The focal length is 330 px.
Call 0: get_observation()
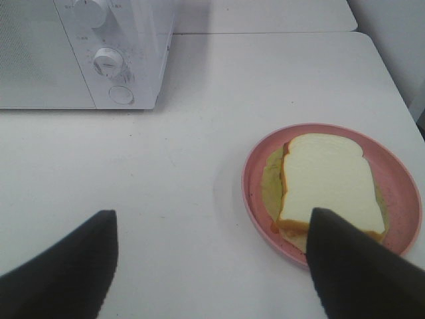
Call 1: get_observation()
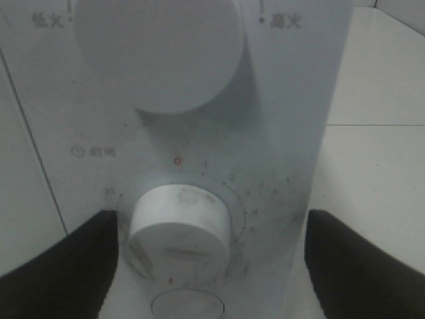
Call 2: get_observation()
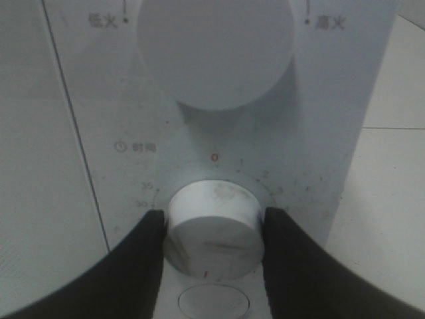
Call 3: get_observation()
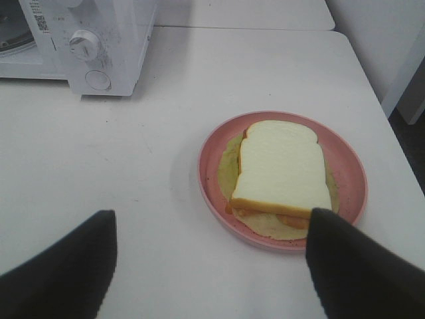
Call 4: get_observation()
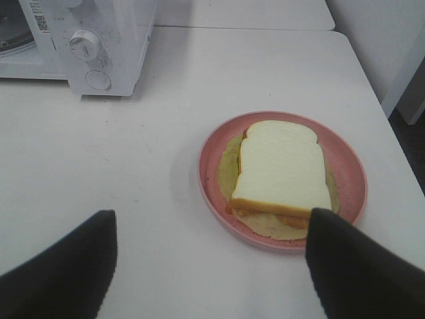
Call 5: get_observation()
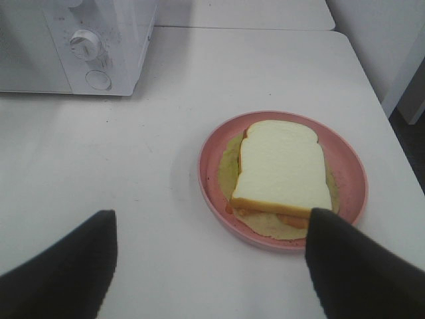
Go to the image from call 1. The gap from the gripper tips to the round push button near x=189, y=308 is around 6.6 centimeters.
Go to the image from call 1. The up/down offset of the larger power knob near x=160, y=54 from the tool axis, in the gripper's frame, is 6.5 centimeters up.
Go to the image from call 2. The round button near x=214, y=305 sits 6.6 centimeters from the gripper's fingertips.
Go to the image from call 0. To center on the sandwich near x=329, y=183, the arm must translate right.
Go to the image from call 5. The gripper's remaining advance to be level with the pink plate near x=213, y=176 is 27.4 centimeters.
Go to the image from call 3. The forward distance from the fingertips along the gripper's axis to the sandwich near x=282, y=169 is 24.1 centimeters.
